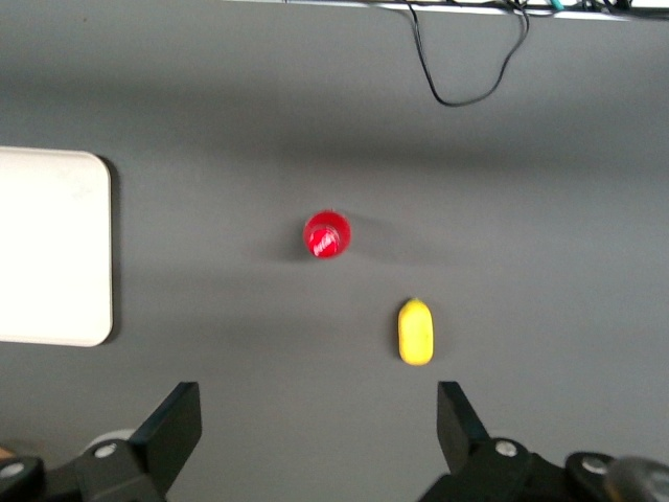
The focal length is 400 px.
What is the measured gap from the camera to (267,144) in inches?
20.79

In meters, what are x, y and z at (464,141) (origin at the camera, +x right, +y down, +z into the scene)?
(0.164, -0.144, 0.527)

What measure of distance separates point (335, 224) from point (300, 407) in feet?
0.992

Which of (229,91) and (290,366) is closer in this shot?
(229,91)

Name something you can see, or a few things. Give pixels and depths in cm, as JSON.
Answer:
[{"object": "cream-white rectangular tray", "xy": [53, 247], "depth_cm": 54.6}]

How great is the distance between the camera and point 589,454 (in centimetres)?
9.1

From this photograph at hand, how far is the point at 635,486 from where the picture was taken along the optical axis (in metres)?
0.085

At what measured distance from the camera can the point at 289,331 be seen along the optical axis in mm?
562

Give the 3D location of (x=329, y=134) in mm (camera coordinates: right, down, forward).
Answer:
(-12, -153, 526)

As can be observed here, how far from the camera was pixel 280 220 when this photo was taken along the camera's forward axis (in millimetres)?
541

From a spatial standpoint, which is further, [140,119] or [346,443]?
[346,443]

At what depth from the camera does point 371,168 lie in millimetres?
532

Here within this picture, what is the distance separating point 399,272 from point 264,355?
0.726ft

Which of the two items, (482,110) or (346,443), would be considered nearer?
(482,110)

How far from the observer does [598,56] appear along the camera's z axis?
514 millimetres

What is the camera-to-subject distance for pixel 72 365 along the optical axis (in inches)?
22.44

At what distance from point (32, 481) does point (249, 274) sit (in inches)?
18.18

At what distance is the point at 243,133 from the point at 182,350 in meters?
0.313
